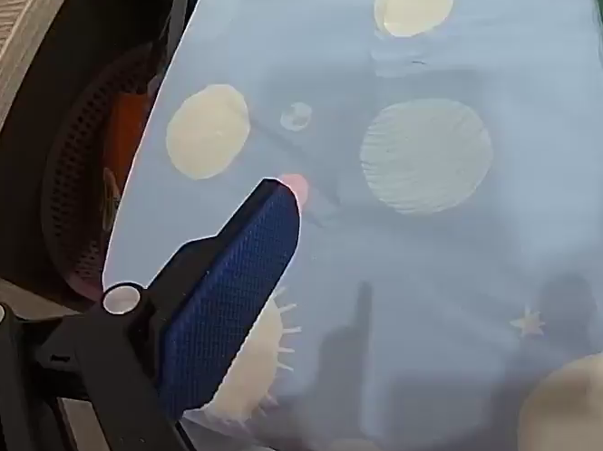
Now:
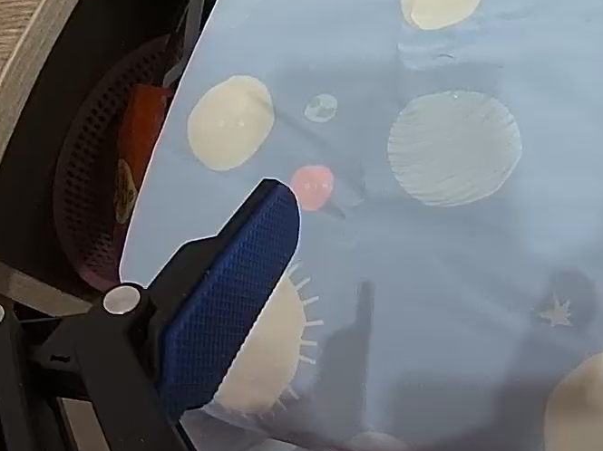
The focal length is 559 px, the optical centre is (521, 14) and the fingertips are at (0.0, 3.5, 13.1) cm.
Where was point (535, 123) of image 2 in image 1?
[508, 130]
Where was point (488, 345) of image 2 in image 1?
[473, 351]
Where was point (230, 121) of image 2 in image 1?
[208, 130]
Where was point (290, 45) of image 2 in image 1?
[267, 54]
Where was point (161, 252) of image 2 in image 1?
[157, 255]
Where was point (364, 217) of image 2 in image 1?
[340, 227]
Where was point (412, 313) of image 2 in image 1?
[393, 320]
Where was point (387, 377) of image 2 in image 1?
[382, 380]
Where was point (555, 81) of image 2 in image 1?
[527, 87]
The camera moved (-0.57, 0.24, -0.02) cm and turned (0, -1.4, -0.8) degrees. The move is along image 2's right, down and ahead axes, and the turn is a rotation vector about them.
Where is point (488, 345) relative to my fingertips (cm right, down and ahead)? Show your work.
Match in image 1: (473, 351)
Lens distortion: too large to triangulate
Depth by eye ≈ 14.6 cm
Right of the camera ≈ -1.0 cm
Down from the camera ≈ 10.0 cm
Offset = (right, down, depth) − fingertips = (-1.0, 10.0, 14.6) − (0.0, 3.5, 13.1) = (-1.0, 6.5, 1.5) cm
Is that point where the fingertips would close? no
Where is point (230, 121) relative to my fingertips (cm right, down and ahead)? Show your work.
Match in image 1: (208, 130)
Lens distortion: too large to triangulate
Depth by eye ≈ 21.4 cm
Right of the camera ≈ -12.5 cm
Down from the camera ≈ 4.6 cm
Offset = (right, down, depth) − fingertips = (-12.5, 4.6, 21.4) − (0.0, 3.5, 13.1) = (-12.5, 1.1, 8.3) cm
Is that point where the fingertips would close? no
